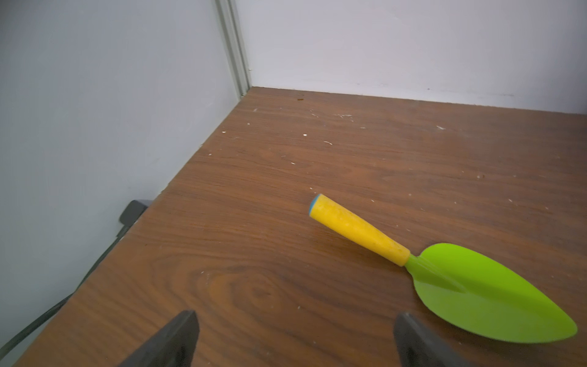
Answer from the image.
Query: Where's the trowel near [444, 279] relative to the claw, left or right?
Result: right
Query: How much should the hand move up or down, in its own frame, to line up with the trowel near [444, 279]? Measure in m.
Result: down: 0.062
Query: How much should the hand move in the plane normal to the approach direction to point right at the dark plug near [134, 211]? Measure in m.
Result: left: 0.219 and down: 0.054
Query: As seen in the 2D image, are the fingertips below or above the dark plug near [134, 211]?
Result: below
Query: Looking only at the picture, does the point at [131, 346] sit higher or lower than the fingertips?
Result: lower
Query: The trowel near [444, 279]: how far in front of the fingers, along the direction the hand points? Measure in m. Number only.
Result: 0.078
